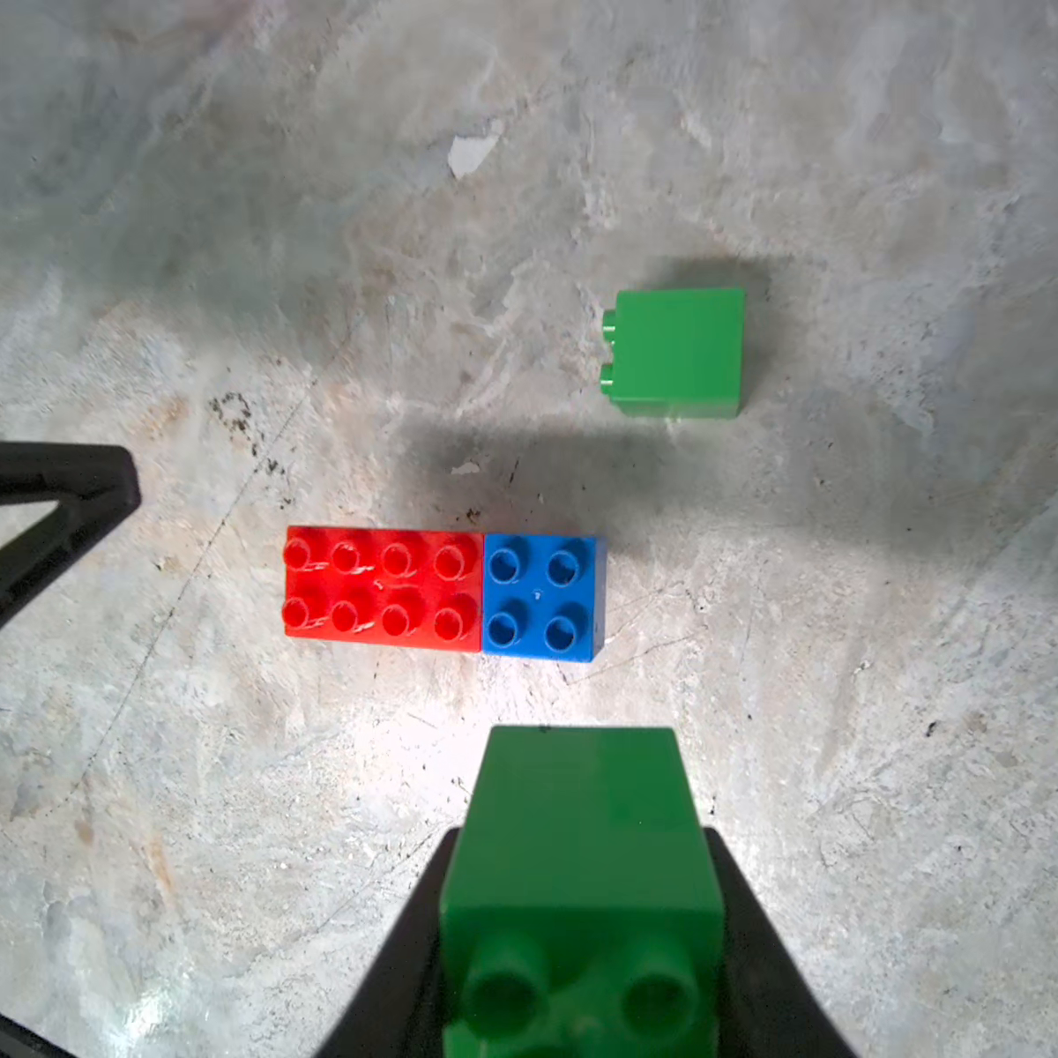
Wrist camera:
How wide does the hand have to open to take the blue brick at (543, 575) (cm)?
The blue brick at (543, 575) measures 3.3 cm across.
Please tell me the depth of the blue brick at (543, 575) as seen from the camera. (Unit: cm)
The photo places the blue brick at (543, 575) at a depth of 16.2 cm.
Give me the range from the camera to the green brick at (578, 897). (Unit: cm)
The scene depth at the green brick at (578, 897) is 6.3 cm.
